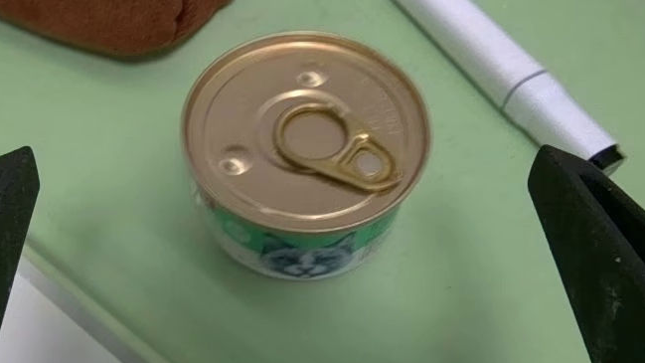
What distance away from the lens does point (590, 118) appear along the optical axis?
212mm

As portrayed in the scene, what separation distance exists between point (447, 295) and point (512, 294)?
0.060ft

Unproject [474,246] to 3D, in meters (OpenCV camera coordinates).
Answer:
(0.044, 0.019, 0.201)

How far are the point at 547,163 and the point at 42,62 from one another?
18.1cm

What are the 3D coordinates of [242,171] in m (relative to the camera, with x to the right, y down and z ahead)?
(-0.021, -0.003, 0.167)

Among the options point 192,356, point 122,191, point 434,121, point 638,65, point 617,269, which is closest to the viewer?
point 617,269

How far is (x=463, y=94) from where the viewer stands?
9.13 inches

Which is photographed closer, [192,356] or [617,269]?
[617,269]

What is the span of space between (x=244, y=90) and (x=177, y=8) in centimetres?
5.5

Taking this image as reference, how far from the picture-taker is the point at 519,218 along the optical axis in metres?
0.208

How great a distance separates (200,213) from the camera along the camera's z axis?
199mm

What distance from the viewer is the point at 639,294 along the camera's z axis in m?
0.091

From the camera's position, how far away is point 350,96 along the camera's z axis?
183 millimetres

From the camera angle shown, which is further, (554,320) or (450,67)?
(450,67)

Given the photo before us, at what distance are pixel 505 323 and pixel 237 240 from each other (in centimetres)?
7.9

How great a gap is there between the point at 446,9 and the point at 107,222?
13.7cm

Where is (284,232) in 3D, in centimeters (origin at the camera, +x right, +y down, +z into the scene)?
(-1.0, 1.3, 16.0)

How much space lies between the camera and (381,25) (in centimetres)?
24.7

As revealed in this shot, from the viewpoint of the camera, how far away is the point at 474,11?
0.233 meters

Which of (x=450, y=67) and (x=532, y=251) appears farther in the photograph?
(x=450, y=67)

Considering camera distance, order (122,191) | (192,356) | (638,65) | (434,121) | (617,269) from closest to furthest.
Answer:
1. (617,269)
2. (192,356)
3. (122,191)
4. (434,121)
5. (638,65)

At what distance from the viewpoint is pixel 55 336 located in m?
0.174

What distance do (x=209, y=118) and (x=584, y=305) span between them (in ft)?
0.347
